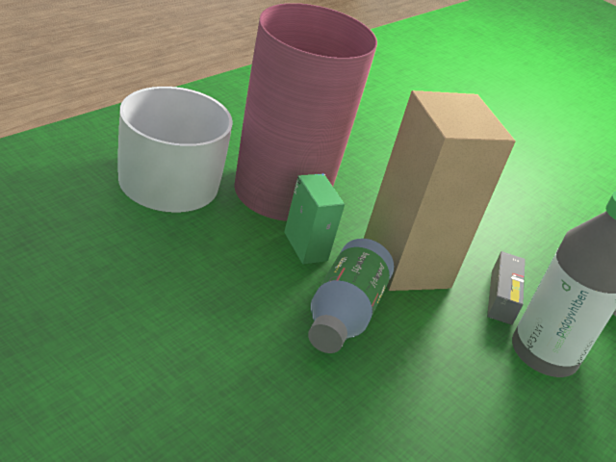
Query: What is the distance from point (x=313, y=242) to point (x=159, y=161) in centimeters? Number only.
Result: 16
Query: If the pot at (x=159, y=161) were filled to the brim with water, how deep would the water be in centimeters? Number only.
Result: 8
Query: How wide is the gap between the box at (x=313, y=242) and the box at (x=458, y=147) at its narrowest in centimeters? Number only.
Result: 5
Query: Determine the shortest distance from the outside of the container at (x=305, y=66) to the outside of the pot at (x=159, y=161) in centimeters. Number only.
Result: 1
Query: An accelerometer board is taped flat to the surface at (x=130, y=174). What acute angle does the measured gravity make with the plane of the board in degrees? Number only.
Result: 3
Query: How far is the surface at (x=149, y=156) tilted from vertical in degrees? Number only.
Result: 1
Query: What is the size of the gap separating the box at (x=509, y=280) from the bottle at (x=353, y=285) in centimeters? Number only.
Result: 10
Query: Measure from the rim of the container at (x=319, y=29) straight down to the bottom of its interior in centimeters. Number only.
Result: 19
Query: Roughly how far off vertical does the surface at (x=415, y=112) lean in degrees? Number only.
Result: 0
